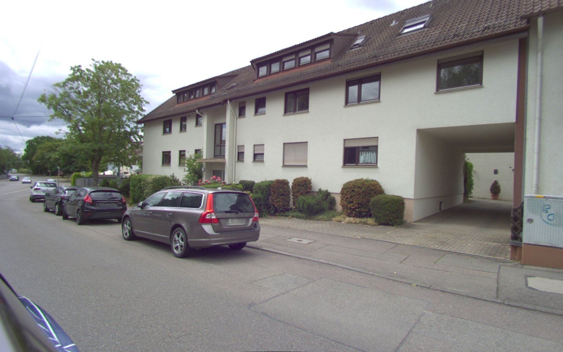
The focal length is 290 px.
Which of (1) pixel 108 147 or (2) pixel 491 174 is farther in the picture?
(1) pixel 108 147

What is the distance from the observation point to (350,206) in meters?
11.9

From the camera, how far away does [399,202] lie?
10.5m

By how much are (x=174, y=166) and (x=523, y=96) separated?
22665 millimetres

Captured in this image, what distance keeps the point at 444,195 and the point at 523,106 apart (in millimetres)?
6453

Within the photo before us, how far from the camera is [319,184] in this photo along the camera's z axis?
1440 cm

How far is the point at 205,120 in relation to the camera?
20154 millimetres

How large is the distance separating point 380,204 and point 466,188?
12002 mm

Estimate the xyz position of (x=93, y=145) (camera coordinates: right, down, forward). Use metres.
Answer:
(-15.86, -2.49, 25.30)

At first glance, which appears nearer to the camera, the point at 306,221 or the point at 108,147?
the point at 306,221

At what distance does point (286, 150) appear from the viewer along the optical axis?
52.2ft

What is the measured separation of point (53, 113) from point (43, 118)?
2175 mm

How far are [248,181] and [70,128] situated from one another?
19.6 m

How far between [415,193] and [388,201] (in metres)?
1.69

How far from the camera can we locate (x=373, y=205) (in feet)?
35.9

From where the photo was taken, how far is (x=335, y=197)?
13.8 meters

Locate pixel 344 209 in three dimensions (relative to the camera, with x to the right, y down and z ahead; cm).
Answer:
(285, 143, 1234)

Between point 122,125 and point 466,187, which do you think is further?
point 122,125

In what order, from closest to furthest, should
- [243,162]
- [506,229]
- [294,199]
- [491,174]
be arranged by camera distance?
[506,229] < [294,199] < [243,162] < [491,174]

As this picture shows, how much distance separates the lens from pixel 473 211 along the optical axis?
15578 mm

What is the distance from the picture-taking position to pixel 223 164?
64.0 ft

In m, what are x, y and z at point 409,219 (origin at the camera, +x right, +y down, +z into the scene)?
(5.22, 1.71, 11.58)

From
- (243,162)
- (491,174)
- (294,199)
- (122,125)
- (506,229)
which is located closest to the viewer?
(506,229)
